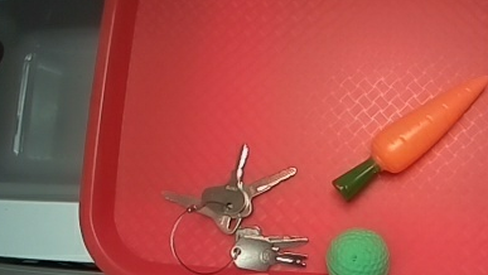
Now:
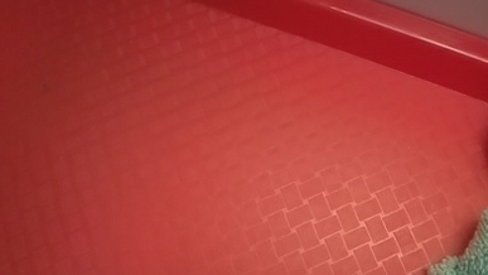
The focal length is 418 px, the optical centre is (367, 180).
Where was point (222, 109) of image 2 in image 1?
out of view
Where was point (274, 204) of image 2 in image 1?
[458, 5]
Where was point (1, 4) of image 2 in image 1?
out of view
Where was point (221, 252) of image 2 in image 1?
[441, 35]
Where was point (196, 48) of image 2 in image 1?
out of view
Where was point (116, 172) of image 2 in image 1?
[370, 15]
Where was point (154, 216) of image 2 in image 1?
[400, 29]
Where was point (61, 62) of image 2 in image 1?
out of view
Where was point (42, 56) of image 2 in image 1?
out of view
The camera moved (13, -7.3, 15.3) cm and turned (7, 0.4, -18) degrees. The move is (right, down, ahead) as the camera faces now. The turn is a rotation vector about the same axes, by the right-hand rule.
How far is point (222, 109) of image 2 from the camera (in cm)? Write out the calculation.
Same point in image 1: out of view, so can't triangulate
Estimated depth ≈ 16.7 cm
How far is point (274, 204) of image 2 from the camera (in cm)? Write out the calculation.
Same point in image 1: (458, 5)
Lens distortion: small
With the camera's turn undone = (458, 5) rotated by (-7, -0.4, 18) degrees = (492, 96)
Shift in x = 492 - 274 = 218 px
Pixels from centre = 492 - 367 = 125 px
Depth = (focal length · move right - pixels from centre · move ahead) / shift = (418 · 13 - 125 · 15.3) / 218 = (5434 - 1912.5) / 218 = 3521.5 / 218 = 16.2 cm
